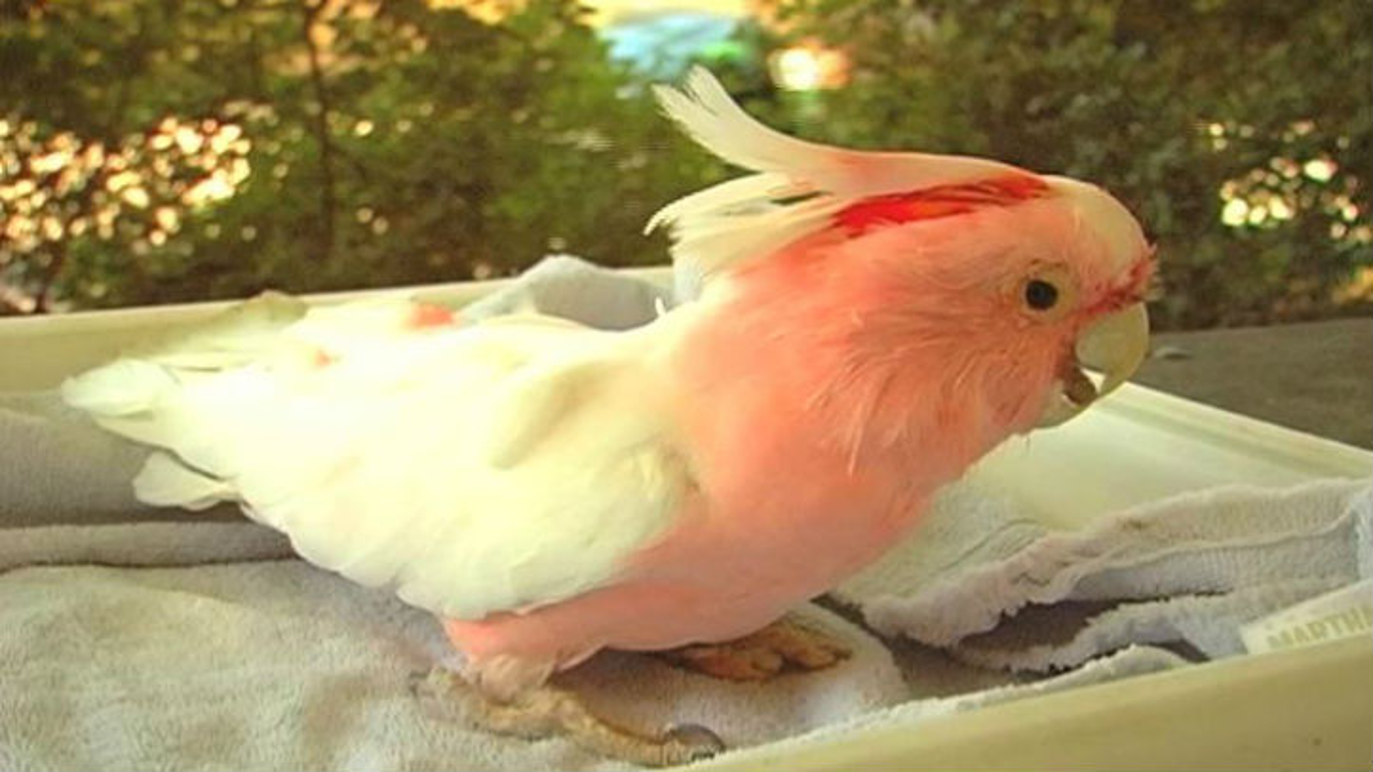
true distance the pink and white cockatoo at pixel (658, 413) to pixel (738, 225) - 56 millimetres
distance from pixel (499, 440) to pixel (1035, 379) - 149 millimetres
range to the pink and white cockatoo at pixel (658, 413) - 738 millimetres
